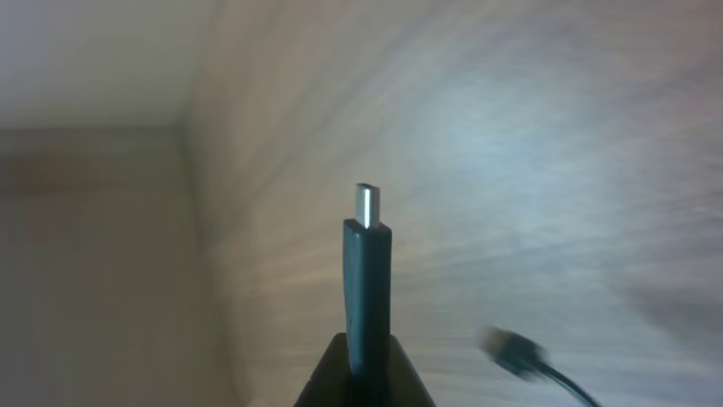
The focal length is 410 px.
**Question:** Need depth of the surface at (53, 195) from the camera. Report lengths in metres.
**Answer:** About 0.732 metres from the camera.

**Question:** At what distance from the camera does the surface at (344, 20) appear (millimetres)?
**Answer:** Roughly 335 millimetres from the viewpoint.

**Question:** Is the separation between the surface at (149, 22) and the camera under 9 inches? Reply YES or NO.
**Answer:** NO

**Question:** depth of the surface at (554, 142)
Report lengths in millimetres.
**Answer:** It's roughly 208 millimetres from the lens.

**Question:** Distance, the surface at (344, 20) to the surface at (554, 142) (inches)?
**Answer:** 8.2 inches or so.

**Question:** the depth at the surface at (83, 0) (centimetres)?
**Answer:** I'd say 48.8 centimetres.

